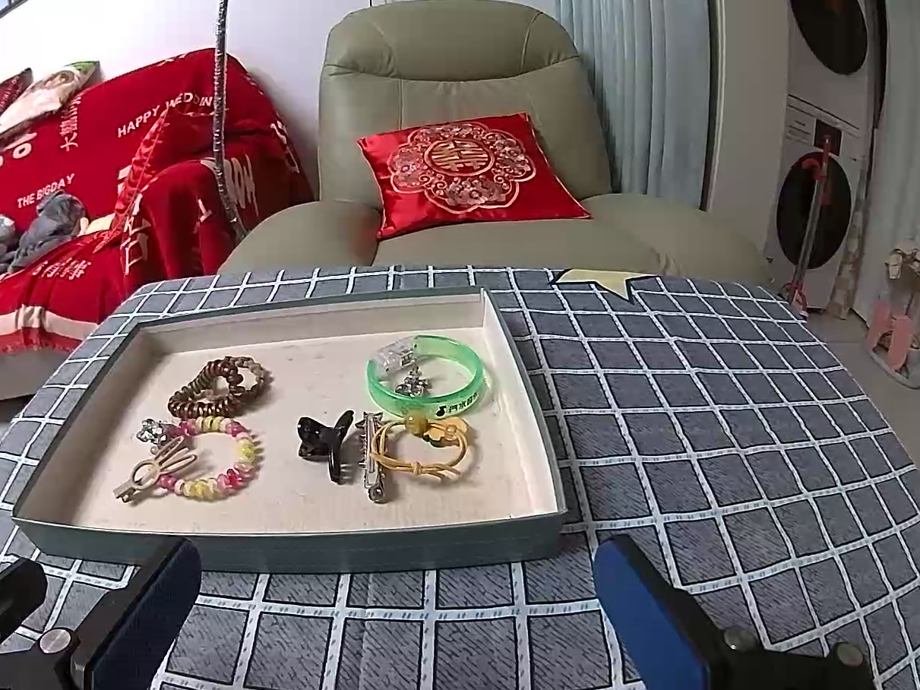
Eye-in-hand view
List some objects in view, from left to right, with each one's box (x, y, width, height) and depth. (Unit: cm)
shallow rectangular tray: [13, 289, 553, 283]; 22.7 cm
red embroidered pillow: [114, 103, 99, 117]; 86.5 cm
colorful beaded bracelet: [114, 416, 144, 86]; 24.6 cm
silver hair clip: [114, 436, 84, 66]; 25.8 cm
brown beaded bracelet: [168, 356, 100, 63]; 31.5 cm
black hair claw clip: [298, 410, 56, 74]; 24.9 cm
red embroidered pillow: [358, 113, 232, 127]; 84.4 cm
silver hair clip: [359, 412, 27, 92]; 23.9 cm
green wristband: [366, 334, 119, 85]; 31.8 cm

